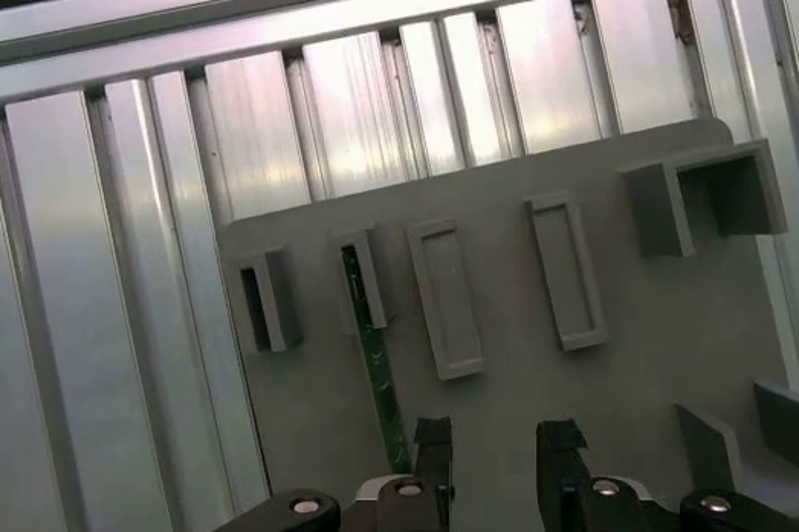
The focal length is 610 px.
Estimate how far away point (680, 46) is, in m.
0.258
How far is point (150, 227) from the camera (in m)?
0.239
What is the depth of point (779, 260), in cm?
24.7
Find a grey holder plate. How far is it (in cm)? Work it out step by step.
Location: (515, 289)
Endpoints: (257, 423), (771, 311)
Apparent span = sqrt((771 - 257)^2 + (423 - 311)^2) = 526 px
Real span ≈ 20.6 cm
Distance from the camera = focal length * real span / apparent span = 610 * 20.6 / 526 = 23.9 cm
